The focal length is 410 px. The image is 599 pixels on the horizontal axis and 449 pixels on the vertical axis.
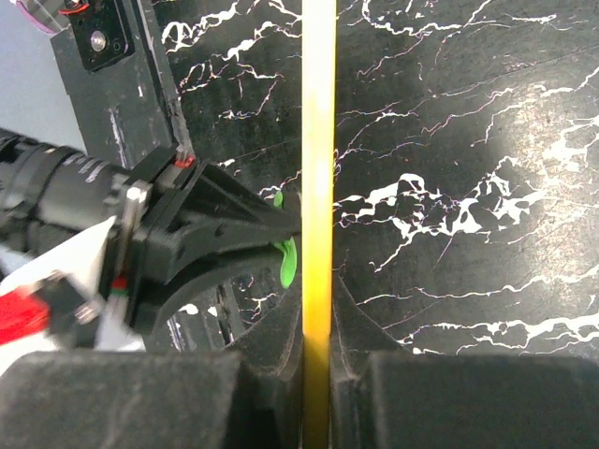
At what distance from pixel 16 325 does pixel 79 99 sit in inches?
17.19

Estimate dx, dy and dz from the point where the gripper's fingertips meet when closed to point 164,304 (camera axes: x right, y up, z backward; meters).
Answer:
(-0.064, -0.018, -0.044)

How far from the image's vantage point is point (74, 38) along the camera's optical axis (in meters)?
0.460

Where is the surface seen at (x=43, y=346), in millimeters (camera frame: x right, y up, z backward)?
(-76, -36, -123)

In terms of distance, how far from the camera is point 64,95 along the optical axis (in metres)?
0.484

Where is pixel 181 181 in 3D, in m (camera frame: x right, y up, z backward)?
(-0.062, 0.023, -0.219)

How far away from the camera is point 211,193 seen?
237 millimetres

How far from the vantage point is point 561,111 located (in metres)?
0.273

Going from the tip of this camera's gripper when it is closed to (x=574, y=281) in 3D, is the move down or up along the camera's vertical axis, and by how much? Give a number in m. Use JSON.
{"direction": "down", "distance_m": 0.023}

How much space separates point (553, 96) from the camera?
10.76 inches

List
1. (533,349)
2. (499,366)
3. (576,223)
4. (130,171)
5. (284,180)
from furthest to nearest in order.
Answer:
1. (284,180)
2. (533,349)
3. (576,223)
4. (130,171)
5. (499,366)

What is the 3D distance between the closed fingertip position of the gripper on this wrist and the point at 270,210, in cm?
11.7

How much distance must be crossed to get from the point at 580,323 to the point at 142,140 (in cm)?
44.2

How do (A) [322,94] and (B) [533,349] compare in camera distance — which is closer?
(A) [322,94]

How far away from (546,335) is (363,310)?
0.487 ft

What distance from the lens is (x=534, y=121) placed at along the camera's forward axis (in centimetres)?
28.1

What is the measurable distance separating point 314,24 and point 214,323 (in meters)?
0.415

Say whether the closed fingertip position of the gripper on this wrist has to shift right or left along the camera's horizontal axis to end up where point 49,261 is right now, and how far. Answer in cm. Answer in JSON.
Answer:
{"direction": "left", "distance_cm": 8.8}

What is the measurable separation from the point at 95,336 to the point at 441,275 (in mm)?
270

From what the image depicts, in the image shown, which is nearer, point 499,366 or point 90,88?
point 499,366

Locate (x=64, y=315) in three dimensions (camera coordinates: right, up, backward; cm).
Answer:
(-6.9, -2.7, -12.3)

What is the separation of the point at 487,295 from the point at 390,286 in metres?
0.079

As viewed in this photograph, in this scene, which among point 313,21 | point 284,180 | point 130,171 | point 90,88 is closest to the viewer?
point 313,21

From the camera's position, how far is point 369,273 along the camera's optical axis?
14.09 inches

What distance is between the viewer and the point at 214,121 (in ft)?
1.313

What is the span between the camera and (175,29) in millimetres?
401

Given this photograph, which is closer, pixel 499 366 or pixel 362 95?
pixel 499 366
